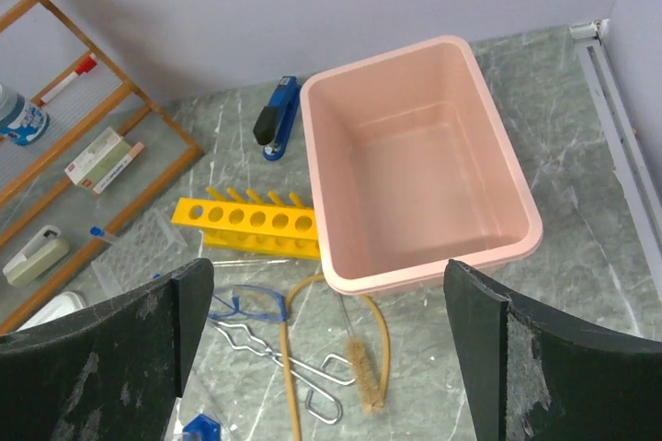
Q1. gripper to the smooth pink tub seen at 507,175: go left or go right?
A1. Right, judging by the image.

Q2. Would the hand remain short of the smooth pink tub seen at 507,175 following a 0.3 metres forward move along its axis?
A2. No.

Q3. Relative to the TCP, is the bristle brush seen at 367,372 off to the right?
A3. Yes.

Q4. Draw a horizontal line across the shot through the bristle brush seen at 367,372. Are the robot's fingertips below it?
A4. No.

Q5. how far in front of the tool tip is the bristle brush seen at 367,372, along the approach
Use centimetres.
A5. I'd say 8.5 centimetres.

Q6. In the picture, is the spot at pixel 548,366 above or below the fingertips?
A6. In the picture, the spot at pixel 548,366 is below the fingertips.

